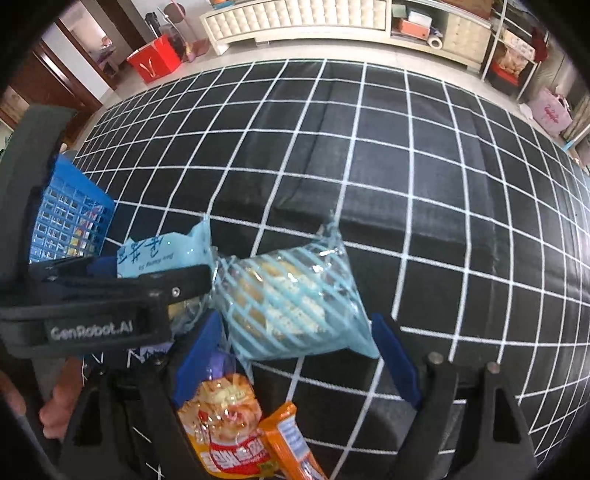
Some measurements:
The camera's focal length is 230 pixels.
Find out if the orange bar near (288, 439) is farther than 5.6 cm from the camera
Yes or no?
yes

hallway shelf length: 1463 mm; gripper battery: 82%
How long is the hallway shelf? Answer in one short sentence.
The hallway shelf is 1463 mm long.

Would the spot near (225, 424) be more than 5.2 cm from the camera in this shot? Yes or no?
yes

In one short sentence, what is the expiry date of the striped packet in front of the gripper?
I can't tell its expiry date from this photo.

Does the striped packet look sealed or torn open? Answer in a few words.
It looks sealed.

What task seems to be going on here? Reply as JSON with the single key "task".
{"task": "using a gripper to pick up packaged snacks from a black surface with a white grid"}

